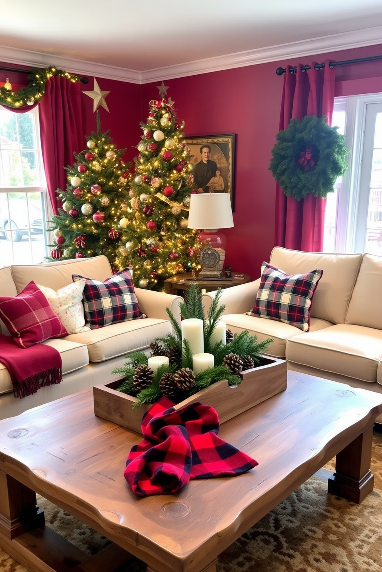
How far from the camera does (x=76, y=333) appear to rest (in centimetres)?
324

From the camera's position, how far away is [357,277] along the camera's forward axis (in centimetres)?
348

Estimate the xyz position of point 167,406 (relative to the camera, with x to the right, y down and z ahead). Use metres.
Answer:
(-0.09, 0.45, 1.86)

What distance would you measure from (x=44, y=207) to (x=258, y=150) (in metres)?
2.18

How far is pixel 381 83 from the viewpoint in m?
3.78

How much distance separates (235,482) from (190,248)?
315 centimetres

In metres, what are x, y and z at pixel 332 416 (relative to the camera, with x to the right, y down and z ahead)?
(0.58, 0.53, 2.03)

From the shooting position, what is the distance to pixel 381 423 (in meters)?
2.79

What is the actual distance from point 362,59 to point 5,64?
3016 millimetres

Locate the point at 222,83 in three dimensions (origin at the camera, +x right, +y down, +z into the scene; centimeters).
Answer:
(31, -198, 485)

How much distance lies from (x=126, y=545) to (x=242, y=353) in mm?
1015

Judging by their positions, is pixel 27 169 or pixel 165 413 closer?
pixel 165 413

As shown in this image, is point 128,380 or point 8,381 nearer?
point 128,380

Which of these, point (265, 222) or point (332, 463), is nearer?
point (332, 463)

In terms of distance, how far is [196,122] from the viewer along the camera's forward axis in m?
5.14

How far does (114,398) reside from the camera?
6.40 feet

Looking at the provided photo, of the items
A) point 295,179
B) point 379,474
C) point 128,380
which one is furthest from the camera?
point 295,179

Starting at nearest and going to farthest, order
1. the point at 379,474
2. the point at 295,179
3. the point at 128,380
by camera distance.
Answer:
the point at 128,380 < the point at 379,474 < the point at 295,179

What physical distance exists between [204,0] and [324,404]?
8.60ft

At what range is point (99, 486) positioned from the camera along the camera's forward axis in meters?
1.54

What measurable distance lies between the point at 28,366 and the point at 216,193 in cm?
239

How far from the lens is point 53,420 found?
202 cm

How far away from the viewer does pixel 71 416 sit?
205 centimetres
